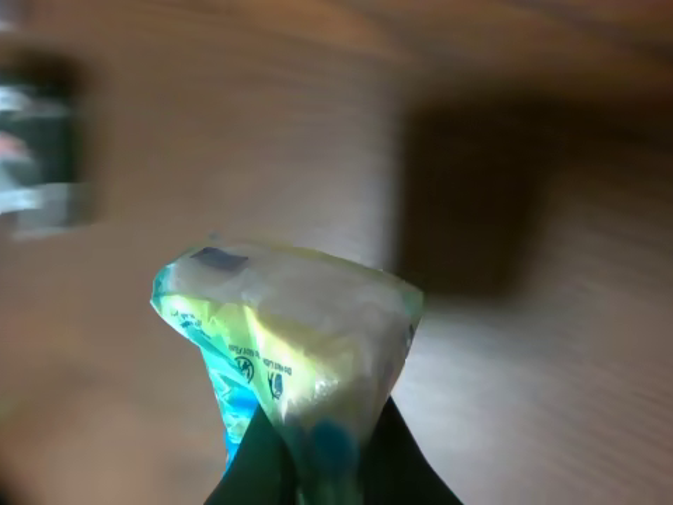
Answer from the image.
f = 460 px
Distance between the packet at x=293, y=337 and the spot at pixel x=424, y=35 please about 3.9in
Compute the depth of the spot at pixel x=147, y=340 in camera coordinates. about 9.3in
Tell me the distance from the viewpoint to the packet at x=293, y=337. about 3.0in
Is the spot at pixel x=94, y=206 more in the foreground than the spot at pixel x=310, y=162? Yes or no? no
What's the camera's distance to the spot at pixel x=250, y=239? about 7.2in
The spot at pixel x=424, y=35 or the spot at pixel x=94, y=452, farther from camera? the spot at pixel x=94, y=452
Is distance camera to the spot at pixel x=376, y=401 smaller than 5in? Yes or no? yes
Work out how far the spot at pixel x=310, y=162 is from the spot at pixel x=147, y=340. about 5.6in
